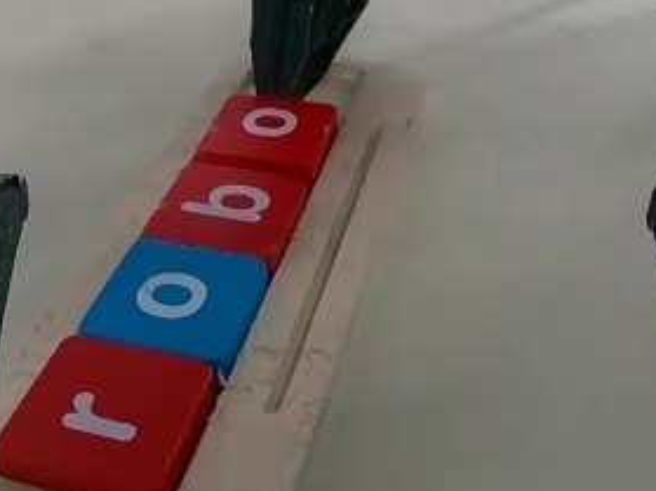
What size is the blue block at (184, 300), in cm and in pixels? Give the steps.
Real span ≈ 3.2 cm
Edges: (110, 277), (249, 320)
Span in pixels = sqrt((249 - 110)^2 + (320 - 277)^2) = 145 px
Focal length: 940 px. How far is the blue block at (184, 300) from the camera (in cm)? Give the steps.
Distance from the camera = focal length * real span / span in pixels = 940 * 3.2 / 145 = 20.7 cm
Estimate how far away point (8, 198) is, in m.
0.096
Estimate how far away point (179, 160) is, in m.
0.254
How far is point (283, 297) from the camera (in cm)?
20.5
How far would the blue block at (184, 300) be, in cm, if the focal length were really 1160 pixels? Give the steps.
Distance from the camera = focal length * real span / span in pixels = 1160 * 3.2 / 145 = 25.6 cm
